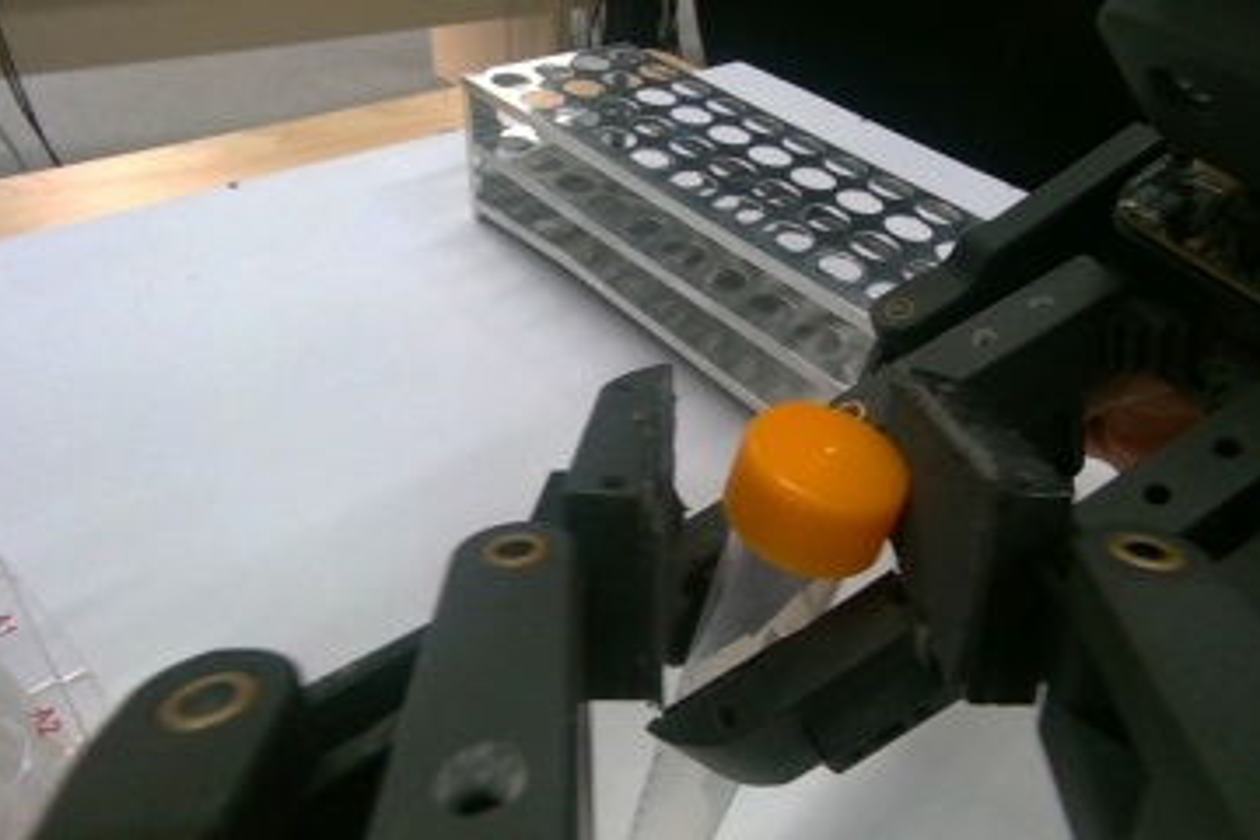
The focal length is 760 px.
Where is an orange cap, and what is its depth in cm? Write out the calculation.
Position in the image: (820, 477)
Opposite edges: (739, 452), (889, 527)
Size in the image = √((889 - 739)² + (527 - 452)²) = 168 px
True size ≈ 1.9 cm
Depth = focal length · true size / size in the image = 760 · 1.9 / 168 = 8.6 cm
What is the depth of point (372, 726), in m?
0.075
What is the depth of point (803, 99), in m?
0.566
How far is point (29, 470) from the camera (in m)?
0.244
